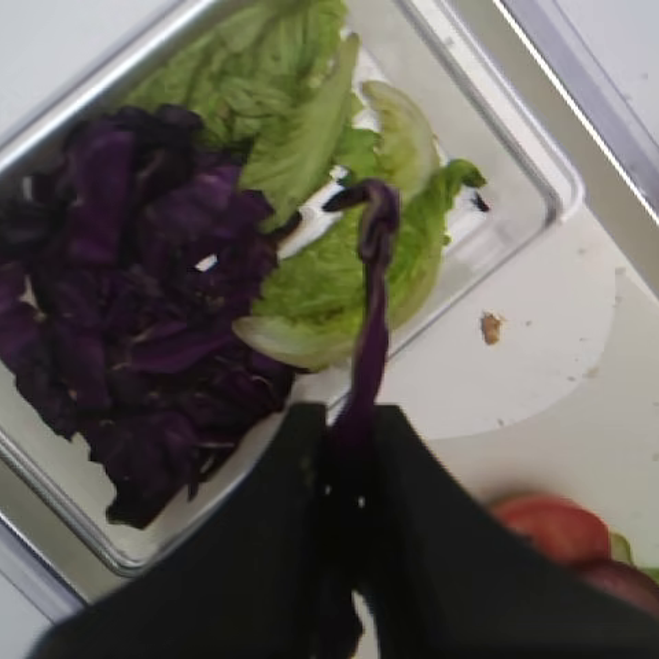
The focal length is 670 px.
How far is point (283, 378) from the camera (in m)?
0.249
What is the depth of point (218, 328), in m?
0.247
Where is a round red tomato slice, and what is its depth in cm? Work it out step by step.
Pixel: (562, 529)
Edge pixels: (515, 498), (606, 559)
Span in pixels = sqrt((606 - 515)^2 + (559 - 498)^2) = 110 px
Physical span: about 4.0 cm
Distance from the camera = focal length * physical span / span in pixels = 670 * 4.0 / 110 = 24.4 cm
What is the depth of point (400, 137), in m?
0.250
